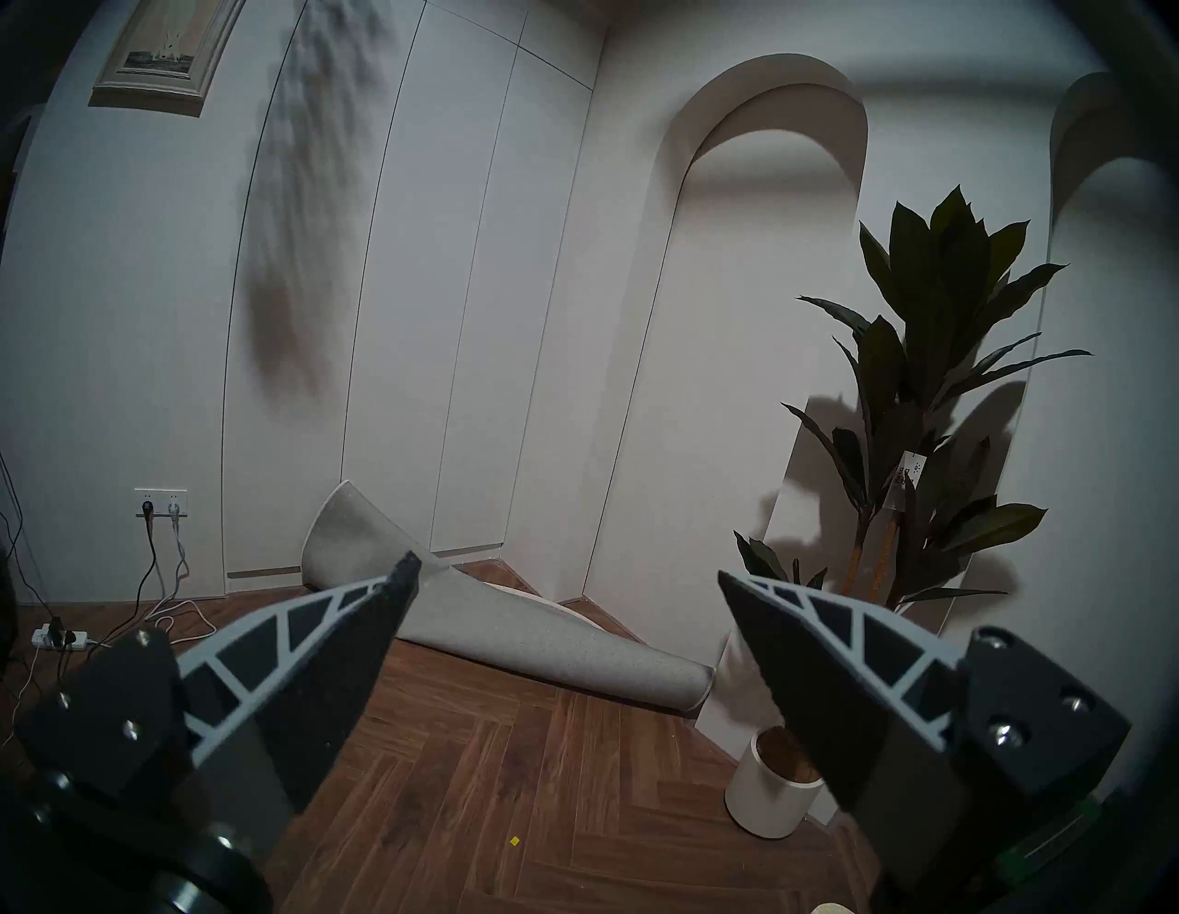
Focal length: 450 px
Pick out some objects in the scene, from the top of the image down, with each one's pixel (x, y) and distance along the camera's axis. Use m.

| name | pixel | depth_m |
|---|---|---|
| white board | [565, 35] | 1.610 |
| white board | [534, 161] | 1.728 |
| white board | [312, 186] | 1.276 |
| white board | [430, 195] | 1.520 |
| white board | [764, 220] | 1.464 |
| green potted plant | [947, 279] | 0.685 |
| white wall outlet | [161, 499] | 1.250 |
| rolled gray rug | [349, 539] | 1.567 |
| white plant pot | [767, 804] | 0.970 |

